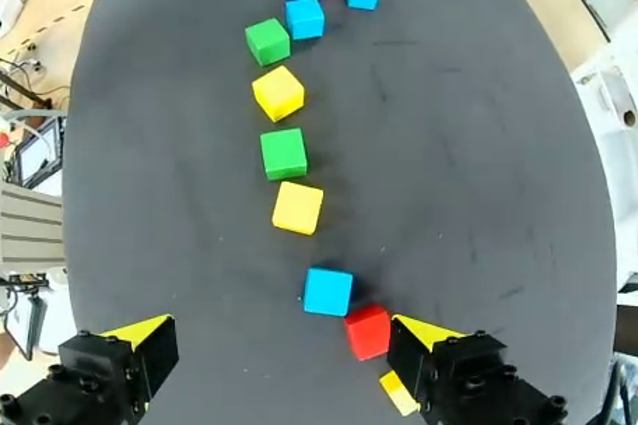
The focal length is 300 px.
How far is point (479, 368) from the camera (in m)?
0.062
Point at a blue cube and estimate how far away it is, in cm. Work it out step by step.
Position in the image: (329, 288)
Edges: (306, 289), (350, 295)
Size in pixels = sqrt((350 - 306)**2 + (295 - 289)**2) = 44 px
Physical size ~ 3.1 cm
Distance = focal length * physical size / size in pixels = 300 * 3.1 / 44 = 21.1 cm
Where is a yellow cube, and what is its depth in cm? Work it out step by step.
Position in the image: (298, 206)
Edges: (275, 202), (319, 213)
Size in pixels = sqrt((319 - 275)**2 + (213 - 202)**2) = 45 px
Physical size ~ 3.0 cm
Distance = focal length * physical size / size in pixels = 300 * 3.0 / 45 = 20.0 cm
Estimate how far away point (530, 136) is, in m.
0.237
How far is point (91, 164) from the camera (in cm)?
24.2
